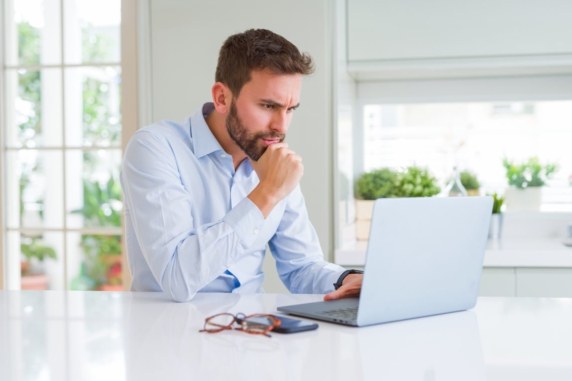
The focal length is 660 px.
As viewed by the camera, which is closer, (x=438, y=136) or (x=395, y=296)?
(x=395, y=296)

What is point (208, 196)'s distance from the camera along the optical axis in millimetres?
1786

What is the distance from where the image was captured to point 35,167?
23.2ft

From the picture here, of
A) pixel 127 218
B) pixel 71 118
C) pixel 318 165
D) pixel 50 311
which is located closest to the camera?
pixel 50 311

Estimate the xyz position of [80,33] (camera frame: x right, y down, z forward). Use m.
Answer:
(-2.37, -1.82, 7.60)

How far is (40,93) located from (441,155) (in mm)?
5580

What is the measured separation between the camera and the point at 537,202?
3.30 m

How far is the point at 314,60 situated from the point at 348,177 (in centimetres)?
62

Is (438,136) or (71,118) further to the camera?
(71,118)

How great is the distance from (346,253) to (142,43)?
4.22ft

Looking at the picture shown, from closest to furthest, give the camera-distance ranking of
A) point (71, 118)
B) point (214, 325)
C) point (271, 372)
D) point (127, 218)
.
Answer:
point (271, 372)
point (214, 325)
point (127, 218)
point (71, 118)

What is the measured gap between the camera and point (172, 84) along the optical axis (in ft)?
9.51

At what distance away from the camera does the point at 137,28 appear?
9.53ft

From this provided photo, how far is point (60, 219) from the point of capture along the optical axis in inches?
290

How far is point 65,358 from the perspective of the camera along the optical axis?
3.16 ft

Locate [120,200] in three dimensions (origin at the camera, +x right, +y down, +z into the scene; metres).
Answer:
(-1.75, 0.11, 6.94)

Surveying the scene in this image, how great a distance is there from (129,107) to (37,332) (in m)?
1.91

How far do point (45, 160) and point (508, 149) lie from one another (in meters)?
5.51

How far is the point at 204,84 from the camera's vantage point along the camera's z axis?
9.43ft

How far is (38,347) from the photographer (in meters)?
1.04

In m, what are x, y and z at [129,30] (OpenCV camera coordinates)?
(-0.70, -0.72, 2.95)

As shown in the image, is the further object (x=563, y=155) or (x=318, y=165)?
(x=563, y=155)

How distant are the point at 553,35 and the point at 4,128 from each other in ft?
8.35
